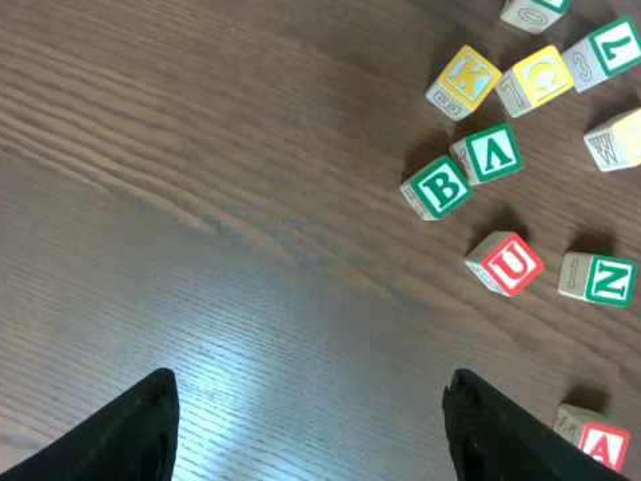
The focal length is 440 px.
Prompt: Is the cube located at <502, 261> horizontally offset to the right of the gripper?
Response: Yes.

Prompt: The gripper stays where it is. In which sideways direction in the picture should the block located at <458, 91> be moved to line up with it?
Response: Left.

Prompt: To head to the cube located at <502, 261>, should the block located at <458, 91> move down or up in the image?
Response: Down.

